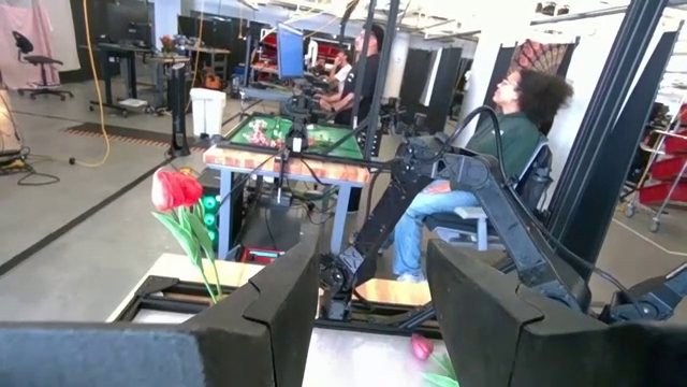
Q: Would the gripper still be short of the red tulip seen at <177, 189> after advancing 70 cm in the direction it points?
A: no
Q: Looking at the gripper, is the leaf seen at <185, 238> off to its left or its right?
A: left
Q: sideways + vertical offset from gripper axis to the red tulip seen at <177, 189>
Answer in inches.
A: left 8.4 in, then down 3.1 in
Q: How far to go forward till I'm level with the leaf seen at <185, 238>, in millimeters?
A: 296 mm
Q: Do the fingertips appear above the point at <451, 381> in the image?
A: yes
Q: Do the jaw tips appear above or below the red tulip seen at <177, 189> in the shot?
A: below
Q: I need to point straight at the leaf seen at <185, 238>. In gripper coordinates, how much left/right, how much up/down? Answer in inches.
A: left 8.4 in, then down 5.6 in
